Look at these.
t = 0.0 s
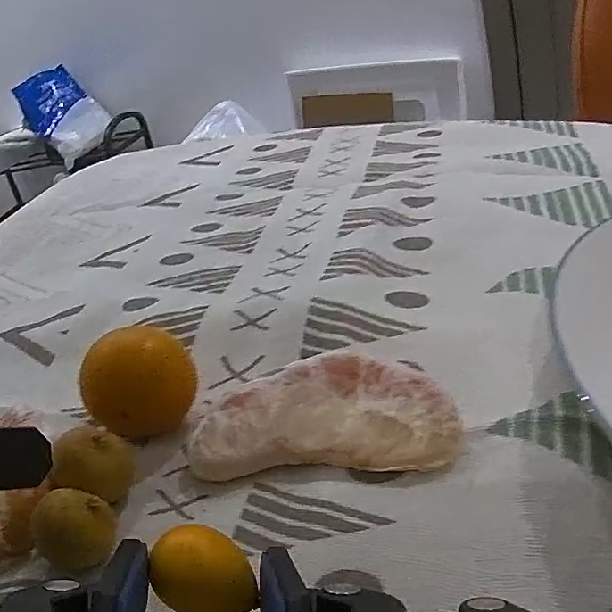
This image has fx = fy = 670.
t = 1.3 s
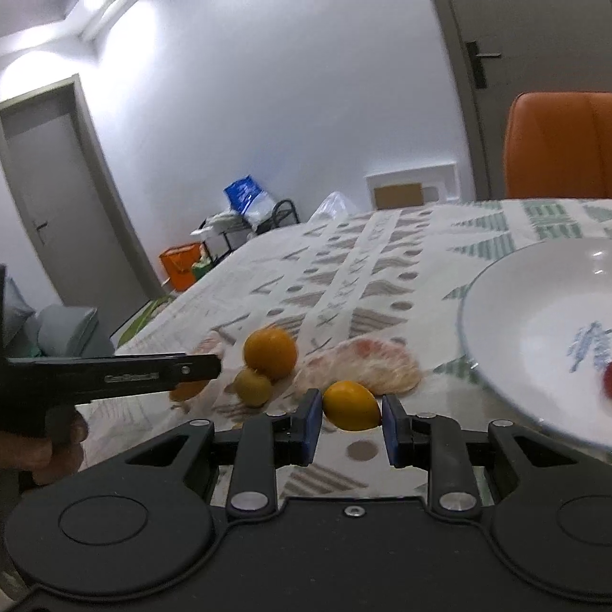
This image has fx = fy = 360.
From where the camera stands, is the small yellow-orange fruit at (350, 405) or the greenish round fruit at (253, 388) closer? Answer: Looks like the small yellow-orange fruit.
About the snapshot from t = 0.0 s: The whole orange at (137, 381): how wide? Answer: Something like 4 cm.
